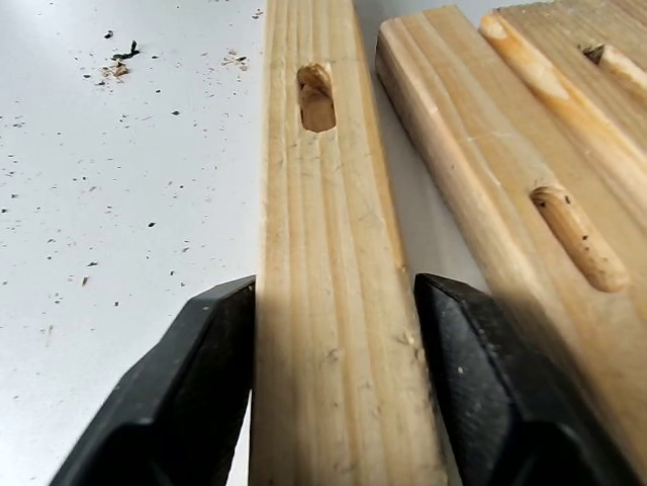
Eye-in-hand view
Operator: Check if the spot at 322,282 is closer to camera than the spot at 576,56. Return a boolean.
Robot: True
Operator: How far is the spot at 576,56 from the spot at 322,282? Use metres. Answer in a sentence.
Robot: They're about 0.123 m apart.
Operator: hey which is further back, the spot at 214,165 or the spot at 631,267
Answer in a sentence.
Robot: The spot at 214,165 is the farther one.
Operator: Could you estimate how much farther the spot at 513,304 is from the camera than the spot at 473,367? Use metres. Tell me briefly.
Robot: 0.023 m.
